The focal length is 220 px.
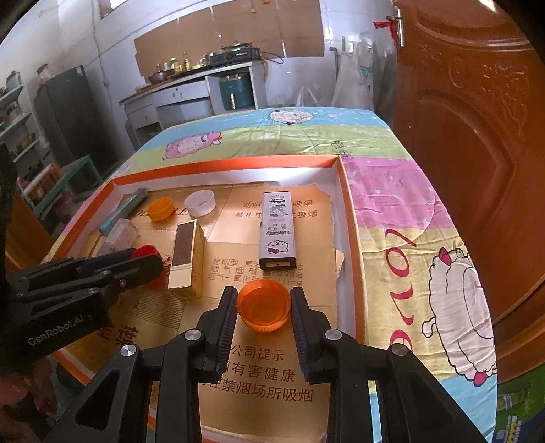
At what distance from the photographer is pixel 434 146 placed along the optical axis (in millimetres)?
499

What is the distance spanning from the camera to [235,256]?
161mm

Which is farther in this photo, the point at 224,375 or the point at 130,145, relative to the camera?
the point at 130,145

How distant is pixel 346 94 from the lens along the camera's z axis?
1.088 meters

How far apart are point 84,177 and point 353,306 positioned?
2856 millimetres

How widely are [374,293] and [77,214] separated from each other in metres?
0.425

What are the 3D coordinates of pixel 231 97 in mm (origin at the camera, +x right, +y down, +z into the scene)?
(-293, -934, 1430)

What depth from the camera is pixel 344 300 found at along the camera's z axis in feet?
0.410

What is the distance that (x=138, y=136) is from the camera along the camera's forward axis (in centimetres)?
165.1

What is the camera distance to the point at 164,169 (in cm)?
23.2

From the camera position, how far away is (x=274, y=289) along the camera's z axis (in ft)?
0.386

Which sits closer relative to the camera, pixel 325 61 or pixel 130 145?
pixel 325 61

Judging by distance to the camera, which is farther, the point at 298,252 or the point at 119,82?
the point at 119,82

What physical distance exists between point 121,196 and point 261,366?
0.291 metres

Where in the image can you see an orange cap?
(264, 309)

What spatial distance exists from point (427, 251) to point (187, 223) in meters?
0.198

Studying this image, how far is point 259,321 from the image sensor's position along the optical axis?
0.111m

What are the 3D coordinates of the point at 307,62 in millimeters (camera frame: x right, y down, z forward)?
(300, -1346, 1474)
